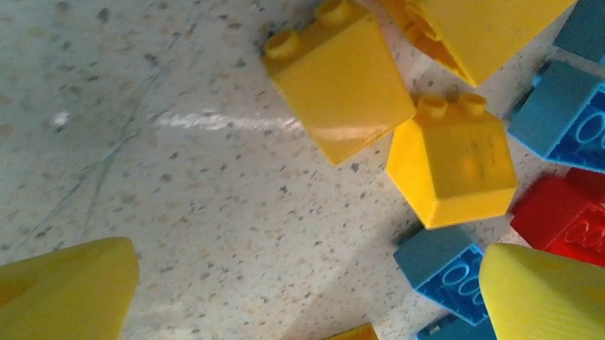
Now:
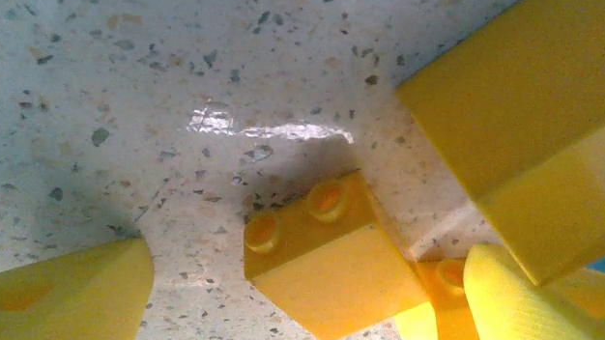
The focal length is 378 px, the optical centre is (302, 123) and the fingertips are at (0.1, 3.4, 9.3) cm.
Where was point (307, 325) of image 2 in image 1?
[319, 139]
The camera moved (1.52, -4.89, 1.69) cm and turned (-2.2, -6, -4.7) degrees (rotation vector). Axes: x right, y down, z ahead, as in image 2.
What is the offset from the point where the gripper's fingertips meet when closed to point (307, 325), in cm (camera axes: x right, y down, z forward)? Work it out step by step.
Match in image 1: (319, 139)
Lens distortion: small
Without the rotation = (319, 139) rotated by (2.2, 6, 4.7) degrees = (358, 128)
Parallax in y = 128 - 325 = -197 px
Pixels from centre = 128 - 123 = 5 px
Depth = (focal length · move down - pixels from centre · move ahead) / parallax = (378 · (-4.89) - 5 · 1.69) / (-197) = (-1848.42 - 8.45) / (-197) = -1856.87 / (-197) = 9.4 cm
Right of the camera = (x - centre x) · depth / focal length = (307 - 302) · 9.4 / 378 = 0.1 cm
Down from the camera = (y - centre y) · depth / focal length = (325 - 123) · 9.4 / 378 = 5.0 cm
From the fingertips = (right, down, depth) - fingertips = (0.1, 5.0, 9.4) - (0.1, 3.4, 9.3) = (0.0, 1.6, 0.1) cm
Between the fingers? maybe
